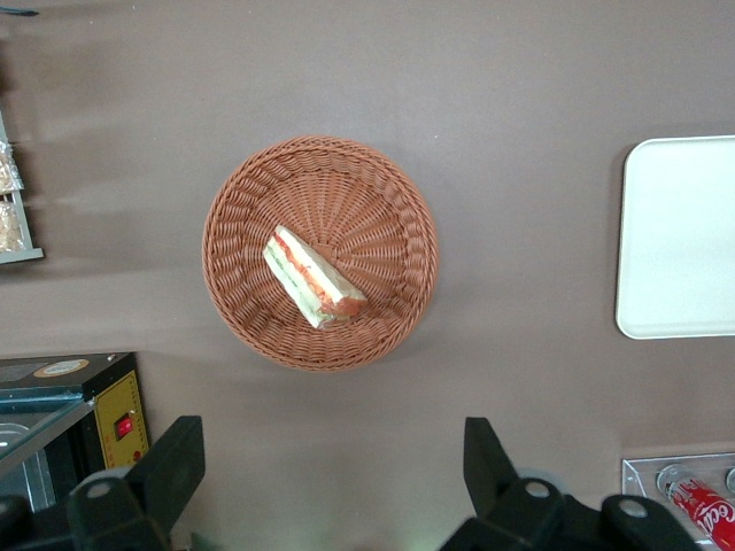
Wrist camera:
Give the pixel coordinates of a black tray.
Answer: I can't tell, because I don't see any black tray.
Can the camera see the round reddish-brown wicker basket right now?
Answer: yes
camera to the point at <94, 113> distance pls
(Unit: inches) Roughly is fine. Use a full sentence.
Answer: The point at <94, 113> appears at a camera distance of 23 in.
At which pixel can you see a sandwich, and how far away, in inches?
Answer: <312, 278>, 20 in
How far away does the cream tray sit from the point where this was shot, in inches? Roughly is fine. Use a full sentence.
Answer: The picture puts the cream tray at a depth of 23 in.
